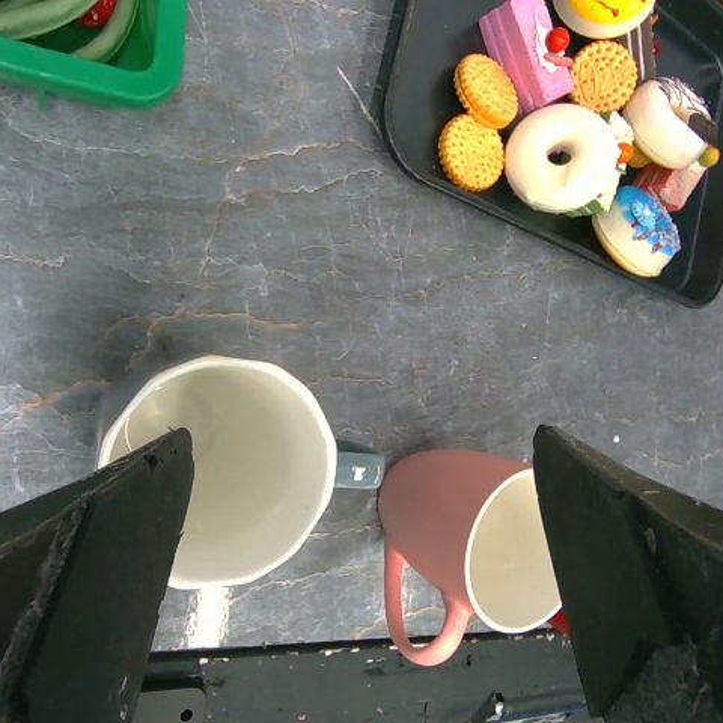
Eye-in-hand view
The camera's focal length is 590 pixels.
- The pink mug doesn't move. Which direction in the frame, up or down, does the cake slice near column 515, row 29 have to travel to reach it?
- down
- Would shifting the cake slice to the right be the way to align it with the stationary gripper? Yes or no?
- no
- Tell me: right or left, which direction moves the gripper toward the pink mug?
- right
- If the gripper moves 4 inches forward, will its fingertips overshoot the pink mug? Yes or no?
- yes
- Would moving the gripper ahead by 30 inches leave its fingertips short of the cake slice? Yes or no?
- no
